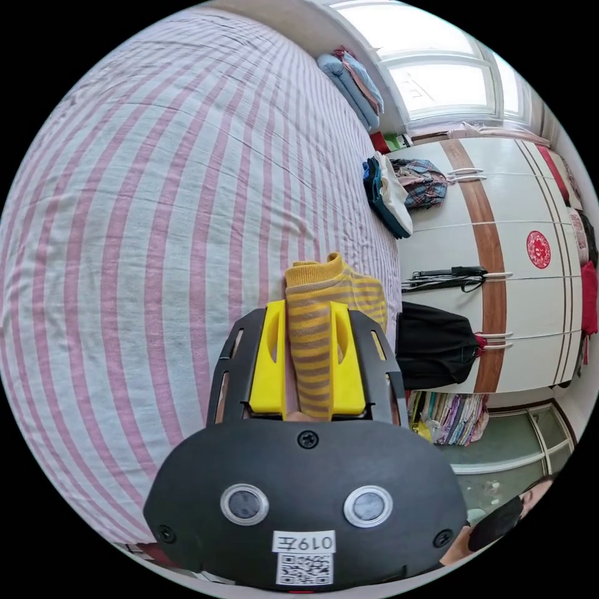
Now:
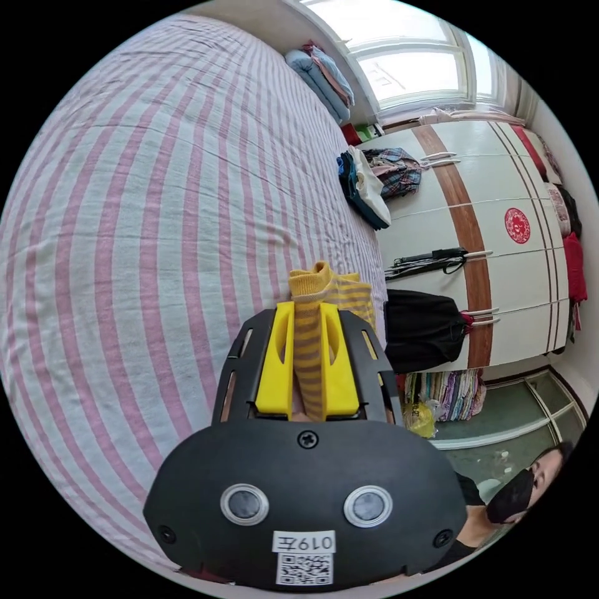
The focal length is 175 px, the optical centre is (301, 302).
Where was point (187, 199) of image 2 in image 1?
[208, 175]
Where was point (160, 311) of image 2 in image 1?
[163, 272]
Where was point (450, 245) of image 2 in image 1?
[470, 263]
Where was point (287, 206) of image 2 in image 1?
[307, 199]
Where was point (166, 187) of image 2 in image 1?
[189, 162]
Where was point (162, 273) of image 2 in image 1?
[172, 237]
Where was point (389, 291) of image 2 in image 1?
[404, 304]
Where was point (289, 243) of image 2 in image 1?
[304, 233]
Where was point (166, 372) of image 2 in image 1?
[157, 335]
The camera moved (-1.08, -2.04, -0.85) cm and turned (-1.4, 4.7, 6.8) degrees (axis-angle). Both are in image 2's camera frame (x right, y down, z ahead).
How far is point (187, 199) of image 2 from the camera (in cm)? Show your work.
Same point in image 1: (208, 175)
Lens distortion: too large to triangulate
Depth ≈ 13.9 cm
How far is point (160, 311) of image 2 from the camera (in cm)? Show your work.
Same point in image 1: (163, 272)
Lens distortion: too large to triangulate
Depth ≈ 11.7 cm
